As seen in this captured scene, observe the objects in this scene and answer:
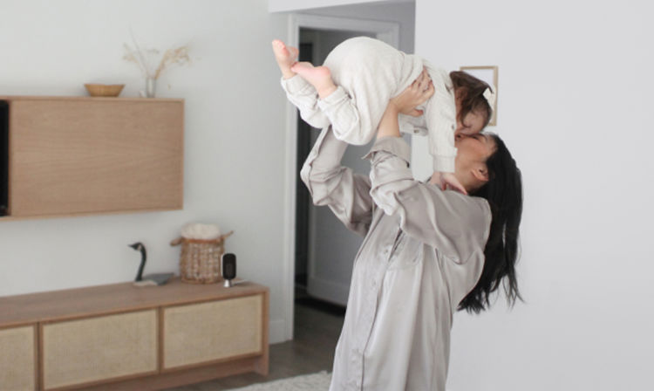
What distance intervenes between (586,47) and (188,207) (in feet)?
8.63

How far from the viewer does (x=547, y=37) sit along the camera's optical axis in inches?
139

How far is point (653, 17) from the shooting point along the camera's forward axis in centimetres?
312

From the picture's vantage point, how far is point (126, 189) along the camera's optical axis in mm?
4395

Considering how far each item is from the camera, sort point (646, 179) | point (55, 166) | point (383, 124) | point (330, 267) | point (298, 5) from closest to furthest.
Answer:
point (383, 124) < point (646, 179) < point (55, 166) < point (298, 5) < point (330, 267)

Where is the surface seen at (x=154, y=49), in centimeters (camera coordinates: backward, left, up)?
(-468, 104, 88)

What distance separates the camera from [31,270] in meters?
4.36

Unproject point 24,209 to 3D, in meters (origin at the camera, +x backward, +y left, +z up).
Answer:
(-4.07, 1.59, -0.08)

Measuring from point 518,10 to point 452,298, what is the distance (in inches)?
80.9

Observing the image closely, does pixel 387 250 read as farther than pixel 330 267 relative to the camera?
No

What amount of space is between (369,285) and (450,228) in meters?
0.33

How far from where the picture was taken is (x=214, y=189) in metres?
5.01

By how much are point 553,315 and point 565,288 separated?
154 millimetres

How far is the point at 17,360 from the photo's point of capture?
3840mm

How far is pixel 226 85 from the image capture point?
500cm

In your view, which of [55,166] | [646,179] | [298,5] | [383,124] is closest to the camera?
[383,124]

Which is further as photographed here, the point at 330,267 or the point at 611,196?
the point at 330,267

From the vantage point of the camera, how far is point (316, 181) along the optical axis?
211 centimetres

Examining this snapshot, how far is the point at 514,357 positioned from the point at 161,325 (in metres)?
1.90

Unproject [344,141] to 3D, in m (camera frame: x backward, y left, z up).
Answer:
(-2.04, -0.04, 0.14)

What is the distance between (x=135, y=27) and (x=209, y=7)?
52cm

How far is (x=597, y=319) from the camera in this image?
3.39m

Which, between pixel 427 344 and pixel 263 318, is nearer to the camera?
pixel 427 344
